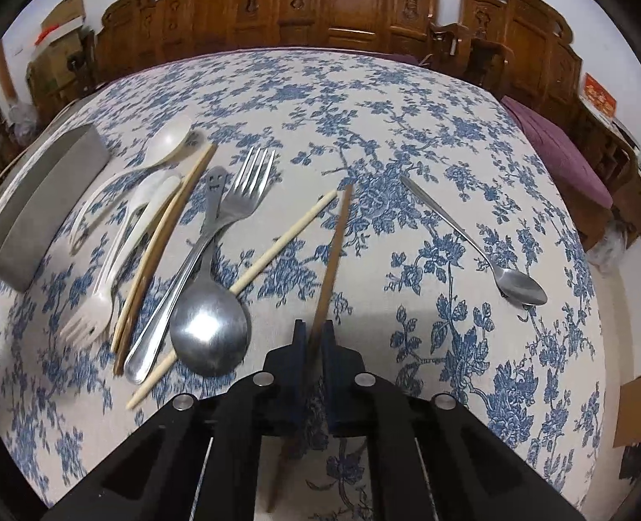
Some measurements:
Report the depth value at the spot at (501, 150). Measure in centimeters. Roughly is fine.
~24 centimeters
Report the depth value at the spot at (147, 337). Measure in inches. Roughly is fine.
~5 inches
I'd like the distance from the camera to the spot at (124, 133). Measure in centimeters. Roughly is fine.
~25 centimeters
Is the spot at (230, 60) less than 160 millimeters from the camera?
No
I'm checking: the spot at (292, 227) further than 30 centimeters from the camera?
No
